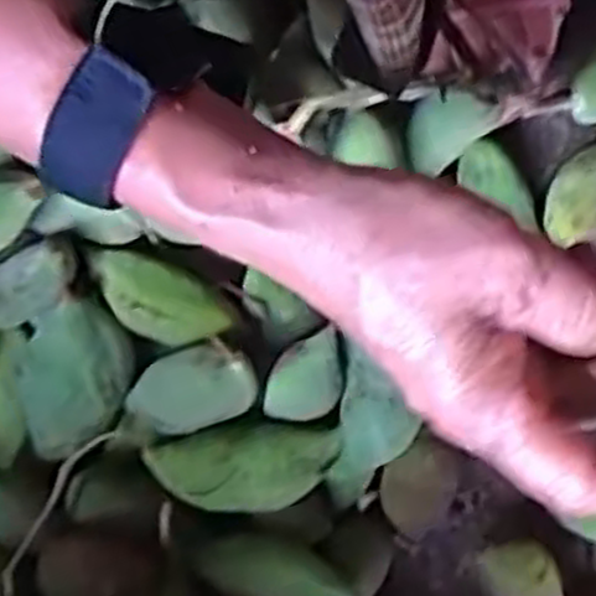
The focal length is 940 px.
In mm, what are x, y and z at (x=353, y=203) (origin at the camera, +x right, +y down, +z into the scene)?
(16, -26, 263)

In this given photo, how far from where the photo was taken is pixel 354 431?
393 millimetres

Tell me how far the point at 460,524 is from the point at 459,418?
0.184m

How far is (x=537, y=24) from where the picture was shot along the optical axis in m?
0.436

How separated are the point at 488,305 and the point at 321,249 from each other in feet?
0.161

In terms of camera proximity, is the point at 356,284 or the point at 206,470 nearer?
the point at 356,284

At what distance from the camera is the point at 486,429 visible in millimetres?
263

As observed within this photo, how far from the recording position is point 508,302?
258 millimetres

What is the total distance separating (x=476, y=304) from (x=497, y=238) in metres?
0.019

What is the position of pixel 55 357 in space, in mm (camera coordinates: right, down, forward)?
(-103, 26, 416)

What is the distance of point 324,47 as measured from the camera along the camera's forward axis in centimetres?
39.9

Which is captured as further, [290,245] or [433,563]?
[433,563]

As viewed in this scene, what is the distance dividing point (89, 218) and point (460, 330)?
20.3cm

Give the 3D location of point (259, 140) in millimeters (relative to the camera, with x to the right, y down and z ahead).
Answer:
(-11, -45, 277)

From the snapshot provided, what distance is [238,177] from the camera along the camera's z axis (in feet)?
0.879

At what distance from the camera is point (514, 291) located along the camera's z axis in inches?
10.11

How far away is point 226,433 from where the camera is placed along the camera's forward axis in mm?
405

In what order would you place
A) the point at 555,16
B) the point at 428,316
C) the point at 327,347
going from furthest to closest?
the point at 555,16 > the point at 327,347 > the point at 428,316

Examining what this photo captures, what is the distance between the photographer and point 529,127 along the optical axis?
462mm

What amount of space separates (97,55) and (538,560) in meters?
0.270

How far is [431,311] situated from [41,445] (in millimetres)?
239

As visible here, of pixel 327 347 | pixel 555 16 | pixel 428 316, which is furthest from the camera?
pixel 555 16
